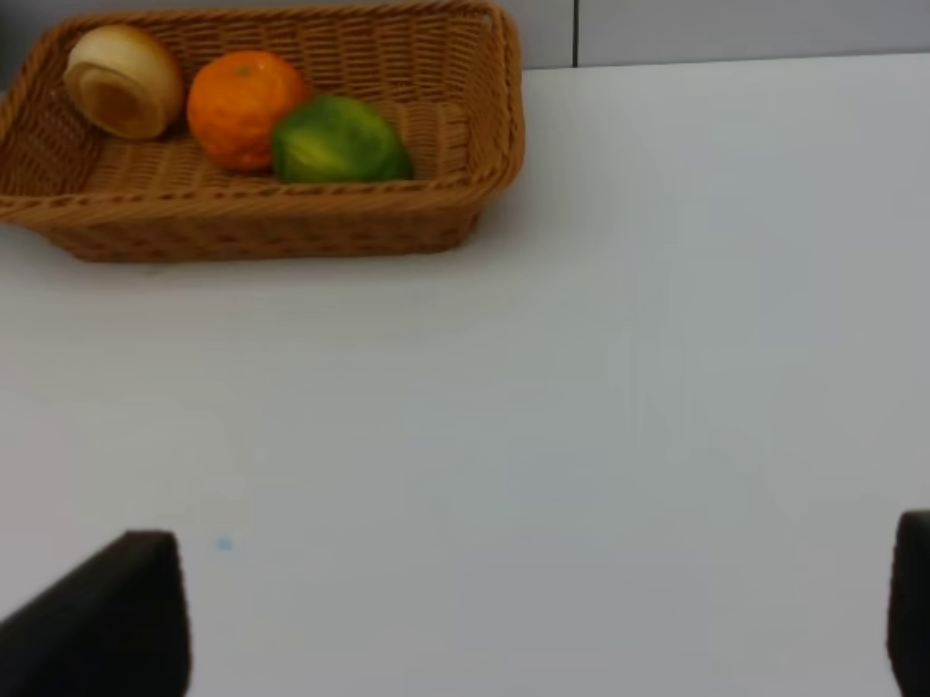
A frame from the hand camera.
the tan basket seen at (269, 228) left-right relation to gripper ... left
remaining end effector advance to the tan basket seen at (269, 228) ... 39.3 cm
